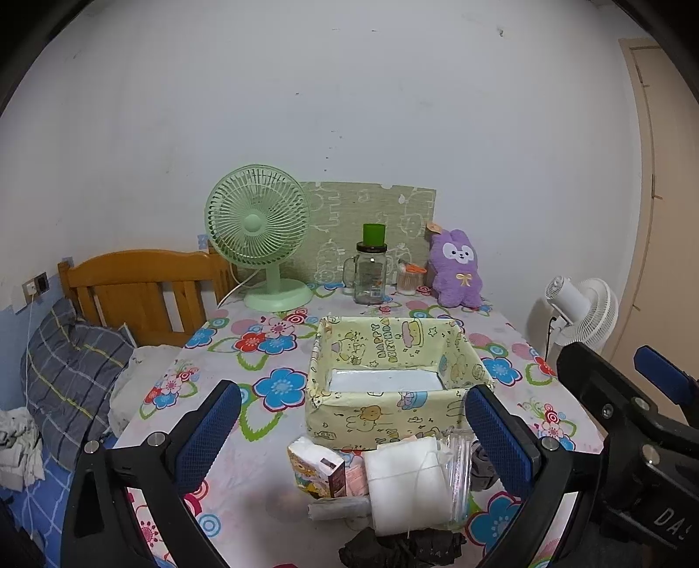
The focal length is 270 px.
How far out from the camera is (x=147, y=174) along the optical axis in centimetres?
58.1

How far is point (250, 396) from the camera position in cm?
35.6

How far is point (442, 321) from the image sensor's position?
0.38m

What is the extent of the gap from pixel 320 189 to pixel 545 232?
2.441 ft

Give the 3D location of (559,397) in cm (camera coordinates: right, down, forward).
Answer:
(35.0, 15.6, 33.5)

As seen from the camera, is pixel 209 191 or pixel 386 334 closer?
pixel 386 334

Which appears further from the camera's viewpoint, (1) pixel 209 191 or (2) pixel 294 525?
(1) pixel 209 191

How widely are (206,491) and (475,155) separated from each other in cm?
90.9

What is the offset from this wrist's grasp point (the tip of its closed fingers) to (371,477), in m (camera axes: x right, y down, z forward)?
(0.017, 0.119, 0.075)

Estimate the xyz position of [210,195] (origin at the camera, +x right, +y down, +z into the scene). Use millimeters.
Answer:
(-279, -216, 445)

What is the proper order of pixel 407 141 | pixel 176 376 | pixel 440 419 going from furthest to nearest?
pixel 407 141 > pixel 176 376 > pixel 440 419

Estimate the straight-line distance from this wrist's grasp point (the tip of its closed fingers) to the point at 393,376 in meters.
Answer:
0.28

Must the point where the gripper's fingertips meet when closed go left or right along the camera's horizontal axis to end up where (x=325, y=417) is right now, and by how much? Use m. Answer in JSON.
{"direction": "left", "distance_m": 0.026}

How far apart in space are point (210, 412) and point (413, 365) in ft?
1.16

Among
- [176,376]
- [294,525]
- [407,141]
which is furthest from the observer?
[407,141]

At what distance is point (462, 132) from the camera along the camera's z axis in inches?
23.35

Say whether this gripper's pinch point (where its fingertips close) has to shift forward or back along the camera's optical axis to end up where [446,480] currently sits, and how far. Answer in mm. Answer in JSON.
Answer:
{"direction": "forward", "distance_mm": 65}

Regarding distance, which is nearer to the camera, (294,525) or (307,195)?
(294,525)

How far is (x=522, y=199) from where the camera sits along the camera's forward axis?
67.4 cm

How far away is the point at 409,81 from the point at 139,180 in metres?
0.86

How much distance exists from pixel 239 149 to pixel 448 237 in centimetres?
62.1

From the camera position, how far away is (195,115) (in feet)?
1.73

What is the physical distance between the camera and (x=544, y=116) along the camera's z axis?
21.39 inches

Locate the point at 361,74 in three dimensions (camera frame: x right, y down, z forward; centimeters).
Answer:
(2.5, -61.5, 51.8)

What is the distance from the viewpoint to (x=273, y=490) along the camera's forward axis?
0.744 feet

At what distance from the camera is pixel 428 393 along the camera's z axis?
0.780 ft

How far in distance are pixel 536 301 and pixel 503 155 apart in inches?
20.91
